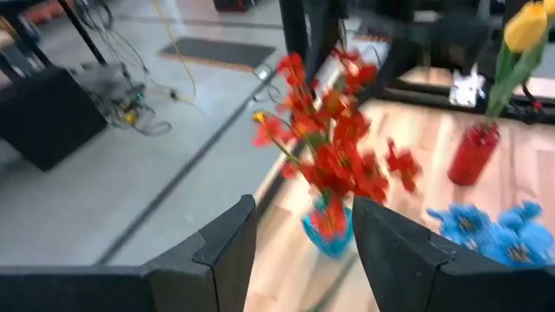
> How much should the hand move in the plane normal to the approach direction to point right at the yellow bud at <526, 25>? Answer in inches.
right by 10.0 inches / up by 3.5 inches
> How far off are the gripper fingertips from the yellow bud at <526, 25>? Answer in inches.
14.1 inches
